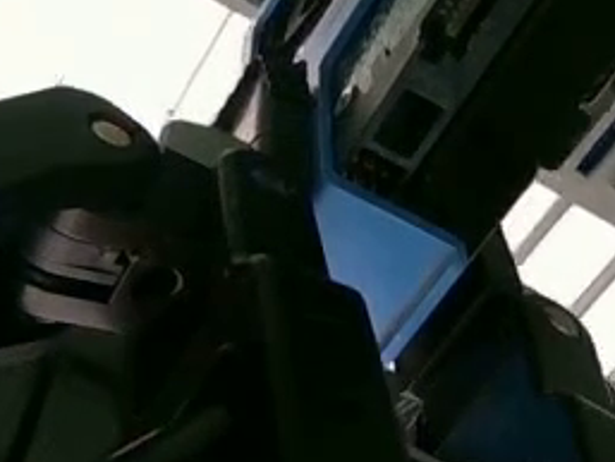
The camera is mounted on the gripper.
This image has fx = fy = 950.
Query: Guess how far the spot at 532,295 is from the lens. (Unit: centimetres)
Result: Roughly 12.8 cm
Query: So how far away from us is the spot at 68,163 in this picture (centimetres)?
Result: Roughly 9.8 cm
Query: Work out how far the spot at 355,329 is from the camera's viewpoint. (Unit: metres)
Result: Roughly 0.091 m
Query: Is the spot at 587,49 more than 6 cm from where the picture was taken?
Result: Yes
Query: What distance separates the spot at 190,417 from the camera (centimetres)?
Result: Roughly 8.6 cm
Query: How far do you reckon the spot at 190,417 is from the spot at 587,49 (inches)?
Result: Roughly 2.4 in
